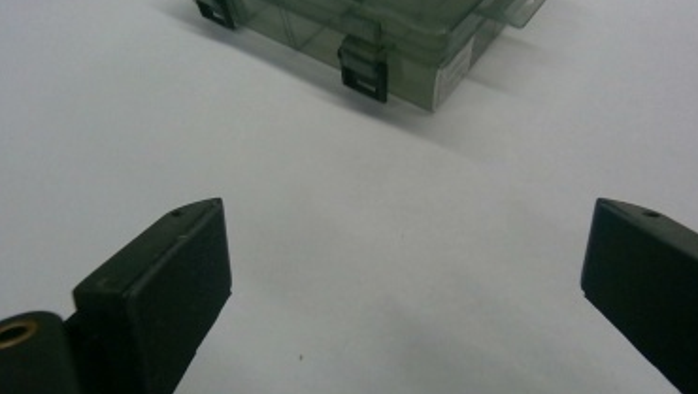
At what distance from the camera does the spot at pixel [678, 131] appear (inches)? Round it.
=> 7 in.
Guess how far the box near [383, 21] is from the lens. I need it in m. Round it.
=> 0.19 m, roughly.
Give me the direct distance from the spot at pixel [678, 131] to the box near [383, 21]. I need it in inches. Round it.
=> roughly 6 in
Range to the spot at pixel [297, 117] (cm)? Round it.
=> That's 22 cm.
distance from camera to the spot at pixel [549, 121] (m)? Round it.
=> Around 0.20 m.
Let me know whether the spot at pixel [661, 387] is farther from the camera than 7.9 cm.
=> yes
